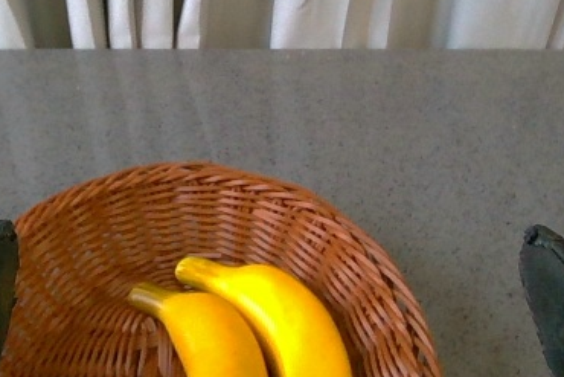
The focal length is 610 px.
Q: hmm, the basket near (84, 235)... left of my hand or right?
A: Left.
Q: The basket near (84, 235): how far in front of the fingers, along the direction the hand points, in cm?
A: 20.1 centimetres.
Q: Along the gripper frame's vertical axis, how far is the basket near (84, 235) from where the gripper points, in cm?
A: Down 18.2 centimetres.
